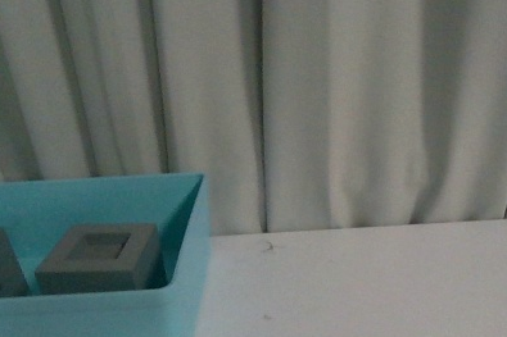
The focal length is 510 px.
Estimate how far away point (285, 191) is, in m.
0.655
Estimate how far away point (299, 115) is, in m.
0.590
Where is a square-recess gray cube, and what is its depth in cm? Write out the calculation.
Pixel: (114, 256)
Opposite edges: (44, 261), (161, 253)
Apparent size = sqrt((161 - 44)^2 + (261 - 253)^2) = 117 px
Actual size: about 11.2 cm
Depth = focal length * actual size / apparent size = 510 * 11.2 / 117 = 48.8 cm
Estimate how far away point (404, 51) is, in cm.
57.3
